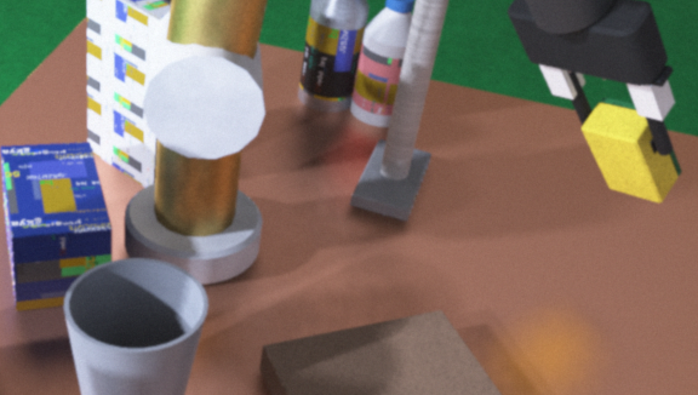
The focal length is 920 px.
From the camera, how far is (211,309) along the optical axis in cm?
75.8

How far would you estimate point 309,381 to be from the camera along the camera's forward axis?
0.673 m

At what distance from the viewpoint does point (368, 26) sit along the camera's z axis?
1009mm

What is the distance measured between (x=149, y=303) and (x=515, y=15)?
14.19 inches

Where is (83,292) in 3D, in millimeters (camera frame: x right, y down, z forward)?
(-174, 62, 612)

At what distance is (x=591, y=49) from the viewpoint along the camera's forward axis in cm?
69.7

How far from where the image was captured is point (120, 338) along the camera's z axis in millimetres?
656

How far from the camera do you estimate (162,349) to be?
56.9cm

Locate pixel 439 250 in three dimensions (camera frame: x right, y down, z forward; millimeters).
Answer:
(86, 50, 872)

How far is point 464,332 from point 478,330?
13 mm

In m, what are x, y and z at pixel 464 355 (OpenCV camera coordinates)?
(0.091, 0.125, 0.720)

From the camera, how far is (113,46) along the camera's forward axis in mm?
829

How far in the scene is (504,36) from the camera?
2866mm

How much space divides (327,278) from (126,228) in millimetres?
177

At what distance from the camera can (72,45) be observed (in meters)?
1.085
